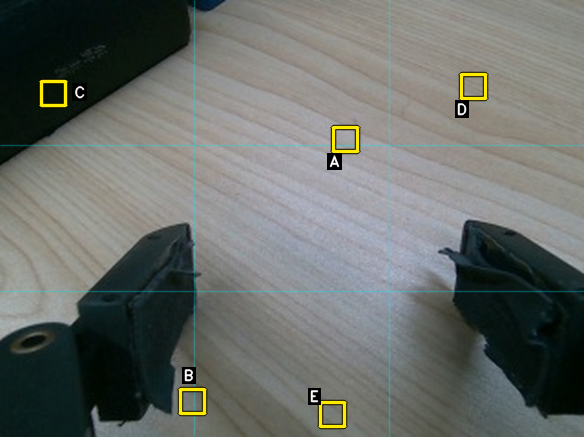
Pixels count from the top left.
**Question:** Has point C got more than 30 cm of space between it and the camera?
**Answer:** No

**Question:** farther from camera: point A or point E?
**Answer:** Point A

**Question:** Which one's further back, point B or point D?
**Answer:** Point D

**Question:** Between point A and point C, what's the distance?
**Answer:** 9.4 cm

